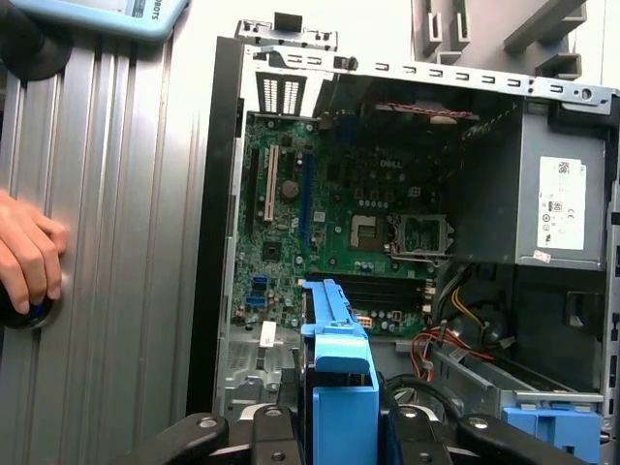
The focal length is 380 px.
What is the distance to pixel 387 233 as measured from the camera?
45.3 cm

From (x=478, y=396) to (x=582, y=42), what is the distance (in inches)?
18.90

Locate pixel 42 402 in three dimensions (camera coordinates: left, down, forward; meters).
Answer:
(0.305, 0.188, 0.431)

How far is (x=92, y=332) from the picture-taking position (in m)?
0.439

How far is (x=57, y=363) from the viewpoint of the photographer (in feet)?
1.424

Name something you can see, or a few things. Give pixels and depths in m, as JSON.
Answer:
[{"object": "blue rail", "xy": [339, 368], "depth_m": 0.121}, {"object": "green motherboard", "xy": [320, 223], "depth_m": 0.448}]

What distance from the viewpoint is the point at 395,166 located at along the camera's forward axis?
1.500ft

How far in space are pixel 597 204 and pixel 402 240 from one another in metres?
0.188

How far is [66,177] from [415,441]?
479 millimetres

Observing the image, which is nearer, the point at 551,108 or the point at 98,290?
the point at 551,108

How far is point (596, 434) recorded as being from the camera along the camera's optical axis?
0.310 m

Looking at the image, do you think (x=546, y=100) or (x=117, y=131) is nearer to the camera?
(x=546, y=100)

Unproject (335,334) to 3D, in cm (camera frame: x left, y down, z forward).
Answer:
(-0.9, 3.5, 13.7)

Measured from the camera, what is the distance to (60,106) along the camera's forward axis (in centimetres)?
44.1

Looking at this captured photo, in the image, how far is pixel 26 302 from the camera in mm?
381

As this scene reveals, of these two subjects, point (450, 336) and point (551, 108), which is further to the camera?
point (450, 336)

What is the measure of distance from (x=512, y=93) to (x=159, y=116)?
37.2 cm

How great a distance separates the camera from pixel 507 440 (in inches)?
3.79
